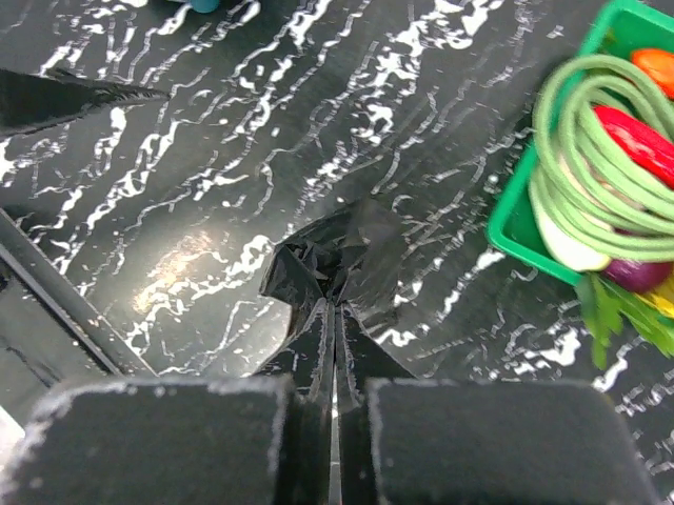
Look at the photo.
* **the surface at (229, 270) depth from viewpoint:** 458 mm
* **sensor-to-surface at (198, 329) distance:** 463 mm
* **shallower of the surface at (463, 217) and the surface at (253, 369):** the surface at (253, 369)
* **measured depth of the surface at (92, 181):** 466 mm
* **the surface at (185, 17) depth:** 451 mm
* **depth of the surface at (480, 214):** 436 mm
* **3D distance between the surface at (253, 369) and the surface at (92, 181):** 477 mm
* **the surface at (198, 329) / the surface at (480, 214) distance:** 335 mm
